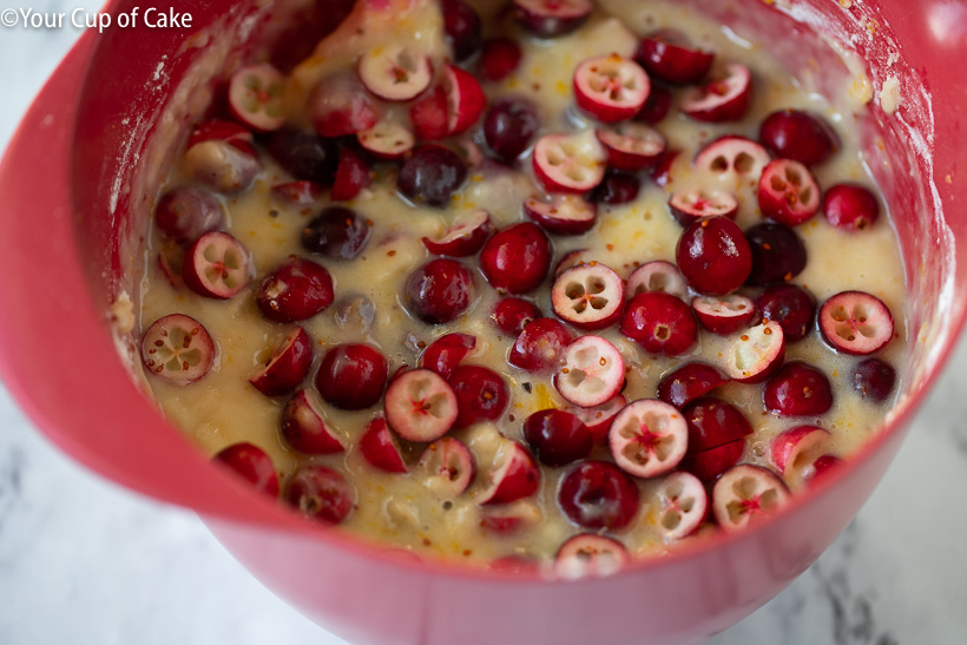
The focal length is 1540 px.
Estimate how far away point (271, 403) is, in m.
0.31
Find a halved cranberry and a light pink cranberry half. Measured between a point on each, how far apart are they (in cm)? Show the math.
Halved cranberry: at (798, 137), depth ≈ 33.9 cm
Light pink cranberry half: at (649, 438), depth ≈ 30.2 cm
Offset in the image plane ≈ 7.4 cm
Depth offset = 33.9 - 30.2 = 3.7 cm
Distance = sqrt(offset in the image plane^2 + depth offset^2) = sqrt(7.4^2 + 3.7^2) = 8.3 cm
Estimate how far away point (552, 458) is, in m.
0.30
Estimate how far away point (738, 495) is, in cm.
29.9
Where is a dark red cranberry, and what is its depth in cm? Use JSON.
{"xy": [598, 495], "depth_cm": 29.6}
